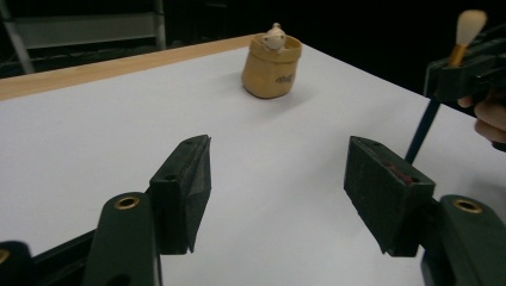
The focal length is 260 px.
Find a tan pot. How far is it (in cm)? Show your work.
Pixel: (271, 66)
Opposite edges: (262, 97), (281, 27)
Size in pixels = sqrt((281 - 262)^2 + (97 - 27)^2) = 73 px
True size: about 10.0 cm
Depth = focal length * true size / size in pixels = 260 * 10.0 / 73 = 35.6 cm
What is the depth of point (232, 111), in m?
0.362
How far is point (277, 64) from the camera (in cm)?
36.3
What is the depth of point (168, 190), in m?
0.069
